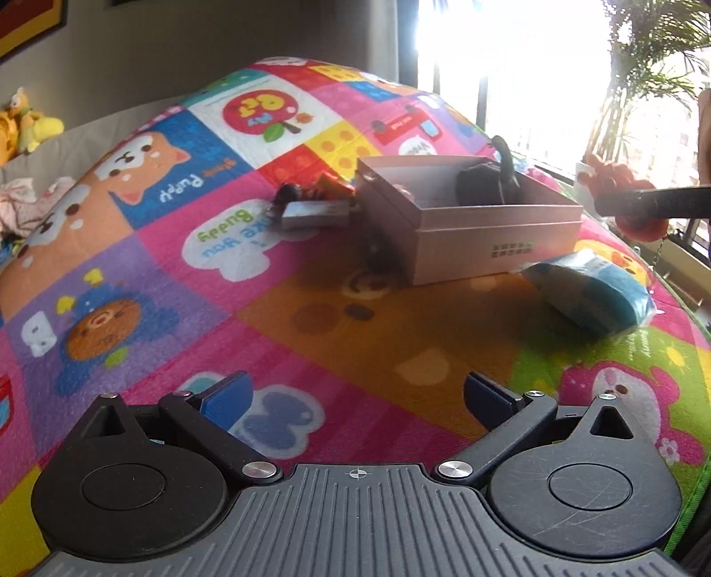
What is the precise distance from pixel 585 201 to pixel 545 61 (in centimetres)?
136.4

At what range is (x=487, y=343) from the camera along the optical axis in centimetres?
22.3

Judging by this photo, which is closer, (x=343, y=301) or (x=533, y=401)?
(x=533, y=401)

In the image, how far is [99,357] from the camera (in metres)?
0.203

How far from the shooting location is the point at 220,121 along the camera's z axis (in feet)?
1.479

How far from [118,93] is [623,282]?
4.870 feet

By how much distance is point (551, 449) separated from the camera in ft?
0.197

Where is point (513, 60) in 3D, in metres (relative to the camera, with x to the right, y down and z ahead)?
(1.311, -1.948, 2.035)

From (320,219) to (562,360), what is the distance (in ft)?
0.921

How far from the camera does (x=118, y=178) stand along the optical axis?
337 millimetres

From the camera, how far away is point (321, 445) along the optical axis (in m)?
0.162

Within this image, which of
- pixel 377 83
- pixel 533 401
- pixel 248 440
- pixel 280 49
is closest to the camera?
pixel 533 401

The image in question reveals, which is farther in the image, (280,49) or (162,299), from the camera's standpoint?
(280,49)

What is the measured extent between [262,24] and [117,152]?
1054mm

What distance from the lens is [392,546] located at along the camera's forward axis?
0.040 metres

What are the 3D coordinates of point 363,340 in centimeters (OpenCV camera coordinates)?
(0.5, 3.3, 22.8)

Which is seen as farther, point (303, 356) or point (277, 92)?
point (277, 92)

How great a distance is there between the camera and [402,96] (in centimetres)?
60.4

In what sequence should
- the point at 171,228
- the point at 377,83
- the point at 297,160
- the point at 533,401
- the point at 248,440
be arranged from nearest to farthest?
1. the point at 533,401
2. the point at 248,440
3. the point at 171,228
4. the point at 297,160
5. the point at 377,83

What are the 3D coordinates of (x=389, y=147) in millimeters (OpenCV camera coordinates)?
(56, -251, 532)

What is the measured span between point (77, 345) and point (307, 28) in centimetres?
136.5

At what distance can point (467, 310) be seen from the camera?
0.829 feet

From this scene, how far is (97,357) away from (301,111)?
0.483 meters
